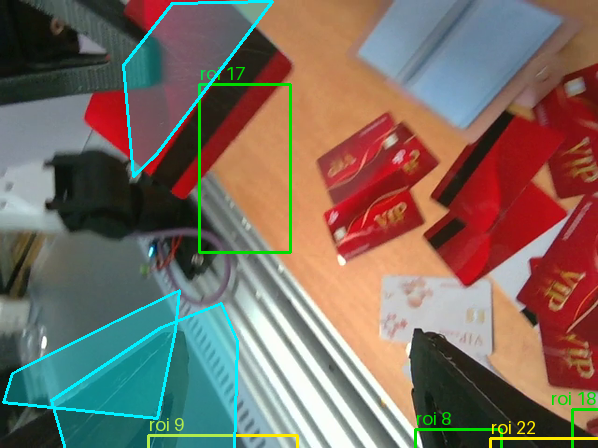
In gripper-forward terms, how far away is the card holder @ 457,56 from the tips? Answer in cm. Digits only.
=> 24.8
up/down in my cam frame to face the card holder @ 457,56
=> up
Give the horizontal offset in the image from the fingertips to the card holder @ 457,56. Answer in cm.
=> 12.5 right
